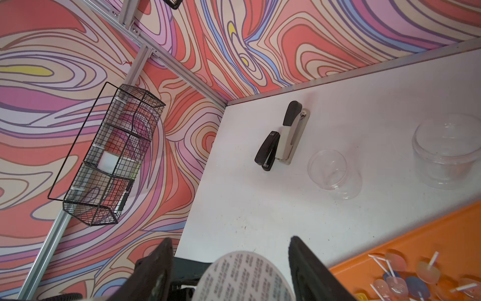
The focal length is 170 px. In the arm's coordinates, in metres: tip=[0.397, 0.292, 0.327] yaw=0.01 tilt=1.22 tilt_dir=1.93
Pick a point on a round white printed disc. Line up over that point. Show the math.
Round white printed disc: pixel (243, 277)
Going straight down, the gripper lands at: (359, 270)
Error right in the image: about 0.007 m (measured in the arm's xy plane; from this camera angle, the point appears left of the landing spot)
Error up in the image: about -0.013 m
Image right, in the arm's axes = (cos(yaw), sin(yaw)) = (cos(0.01), sin(0.01)) = (1.000, 0.010)
Image up, in the arm's axes = (-sin(yaw), cos(yaw)) = (-0.010, 1.000)
Move = error right * image right + error up * image up = 0.007 * (1.000, 0.010) + (-0.013) * (-0.010, 1.000) = (0.007, -0.013) m
New position = tip + move = (0.397, 0.292) + (0.007, -0.013) = (0.404, 0.279) m
Length of the move = sqrt(0.007^2 + (-0.013)^2) = 0.015 m
Lined up before the move (within 0.02 m)? 0.015 < 0.02, so yes
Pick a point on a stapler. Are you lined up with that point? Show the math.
Stapler: pixel (296, 117)
Going straight down, the gripper lands at: (359, 270)
Error right in the image: about -0.019 m
Error up in the image: about 0.305 m
Image right, in the arm's axes = (cos(yaw), sin(yaw)) = (cos(0.01), sin(0.01)) = (1.000, 0.010)
Image up, in the arm's axes = (-sin(yaw), cos(yaw)) = (-0.010, 1.000)
Move = error right * image right + error up * image up = -0.019 * (1.000, 0.010) + 0.305 * (-0.010, 1.000) = (-0.022, 0.305) m
New position = tip + move = (0.397, 0.292) + (-0.022, 0.305) = (0.375, 0.597) m
Length of the move = sqrt((-0.022)^2 + 0.305^2) = 0.306 m
Lined up (within 0.02 m)? 0.306 >= 0.02, so no
